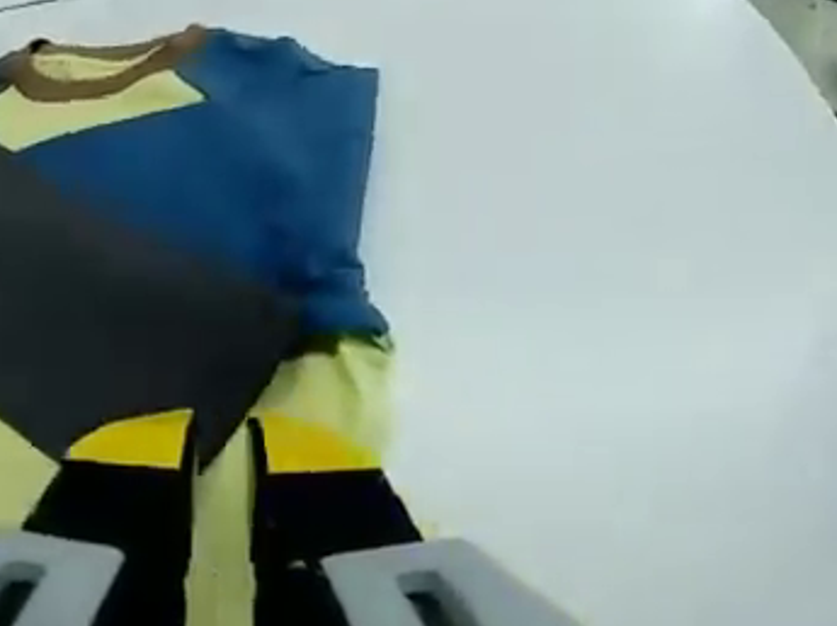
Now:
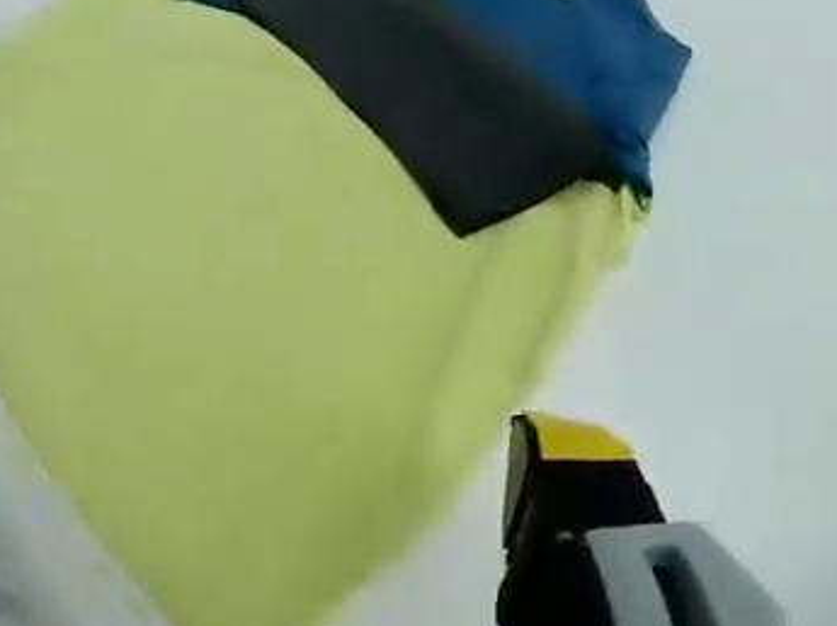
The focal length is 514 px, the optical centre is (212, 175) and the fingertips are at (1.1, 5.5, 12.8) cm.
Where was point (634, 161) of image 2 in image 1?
[343, 301]
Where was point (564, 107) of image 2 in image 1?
[223, 271]
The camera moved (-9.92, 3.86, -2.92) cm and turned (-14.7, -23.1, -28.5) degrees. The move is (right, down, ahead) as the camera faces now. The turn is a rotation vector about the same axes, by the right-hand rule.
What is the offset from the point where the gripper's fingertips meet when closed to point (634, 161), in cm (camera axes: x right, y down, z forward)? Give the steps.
Same point in image 1: (343, 301)
Lens distortion: too large to triangulate
Depth ≈ 16.9 cm
Right of the camera ≈ 18.5 cm
Down from the camera ≈ -0.6 cm
From the fingertips = (right, down, depth) − fingertips = (18.5, -0.6, 16.9) − (1.1, 5.5, 12.8) = (17.4, -6.1, 4.1) cm
Would the fingertips close on that exact spot? no
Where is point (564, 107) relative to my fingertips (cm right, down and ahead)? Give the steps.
Same point in image 1: (223, 271)
Lens distortion: too large to triangulate
Depth ≈ 20.0 cm
Right of the camera ≈ 16.6 cm
Down from the camera ≈ -3.2 cm
From the fingertips = (right, down, depth) − fingertips = (16.6, -3.2, 20.0) − (1.1, 5.5, 12.8) = (15.5, -8.7, 7.2) cm
Would the fingertips close on that exact spot? no
